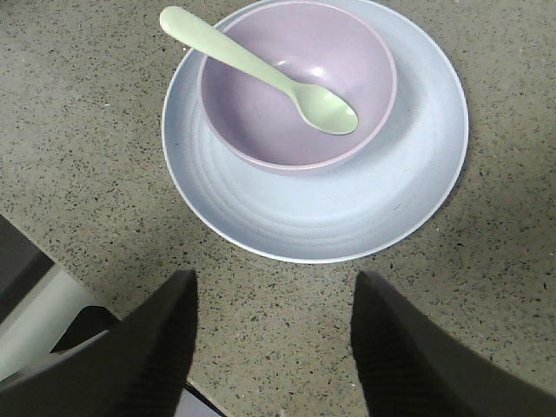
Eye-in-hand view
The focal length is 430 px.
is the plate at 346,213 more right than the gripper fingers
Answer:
yes
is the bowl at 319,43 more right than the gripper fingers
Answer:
yes
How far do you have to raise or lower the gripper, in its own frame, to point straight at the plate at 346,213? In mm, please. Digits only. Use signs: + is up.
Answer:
-55
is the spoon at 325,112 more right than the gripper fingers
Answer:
yes
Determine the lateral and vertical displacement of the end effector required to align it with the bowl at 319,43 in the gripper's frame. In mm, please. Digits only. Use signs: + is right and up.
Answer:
(35, 60)
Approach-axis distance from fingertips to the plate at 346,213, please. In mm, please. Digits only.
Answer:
185
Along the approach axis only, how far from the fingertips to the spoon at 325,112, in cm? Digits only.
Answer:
22.4
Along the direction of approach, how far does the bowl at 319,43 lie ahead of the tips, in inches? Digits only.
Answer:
9.8
